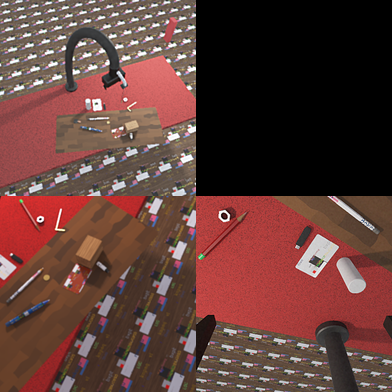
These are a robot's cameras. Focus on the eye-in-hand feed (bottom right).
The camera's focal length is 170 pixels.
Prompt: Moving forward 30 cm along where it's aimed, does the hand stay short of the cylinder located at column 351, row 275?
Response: no

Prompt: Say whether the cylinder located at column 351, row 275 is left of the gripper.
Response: no

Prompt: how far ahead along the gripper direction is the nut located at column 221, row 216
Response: about 26.3 cm

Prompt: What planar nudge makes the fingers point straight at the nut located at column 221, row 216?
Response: left: 12.3 cm; up: 0.3 cm

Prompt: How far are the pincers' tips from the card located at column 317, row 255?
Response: about 28.3 cm

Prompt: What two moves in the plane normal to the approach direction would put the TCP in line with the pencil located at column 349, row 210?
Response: right: 10.7 cm; up: 1.4 cm

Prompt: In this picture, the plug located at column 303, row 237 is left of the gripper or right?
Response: right

